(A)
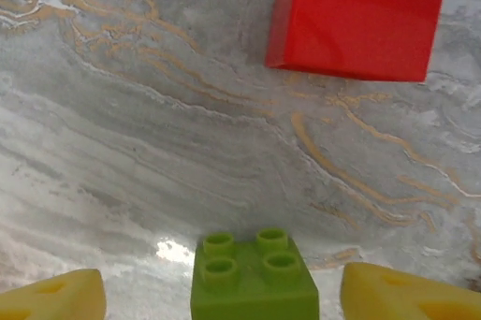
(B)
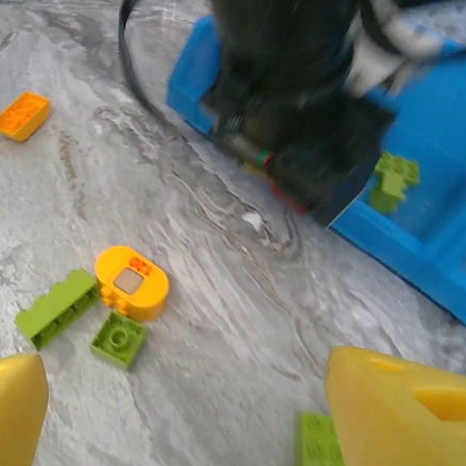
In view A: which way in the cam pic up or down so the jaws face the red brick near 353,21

up

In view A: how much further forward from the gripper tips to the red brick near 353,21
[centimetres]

1.1 cm

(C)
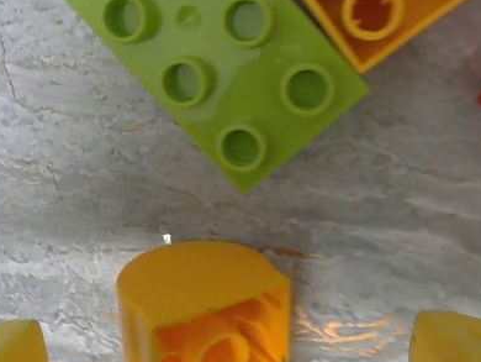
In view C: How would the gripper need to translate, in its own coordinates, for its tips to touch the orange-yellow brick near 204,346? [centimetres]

0.5 cm left, 0.4 cm down and 0.1 cm forward

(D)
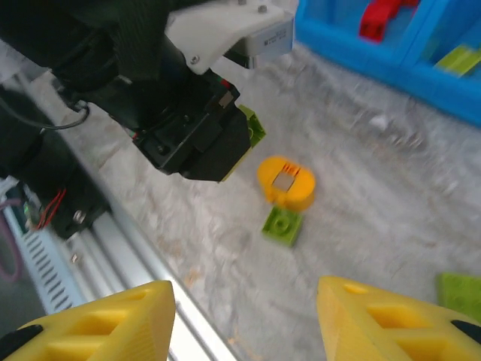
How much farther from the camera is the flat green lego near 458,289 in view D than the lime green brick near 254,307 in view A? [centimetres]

14.9 cm

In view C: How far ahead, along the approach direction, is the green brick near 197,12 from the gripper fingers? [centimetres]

2.1 cm

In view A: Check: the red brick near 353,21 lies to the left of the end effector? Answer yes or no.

no

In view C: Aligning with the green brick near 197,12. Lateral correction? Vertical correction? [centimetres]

0.6 cm left and 5.8 cm up

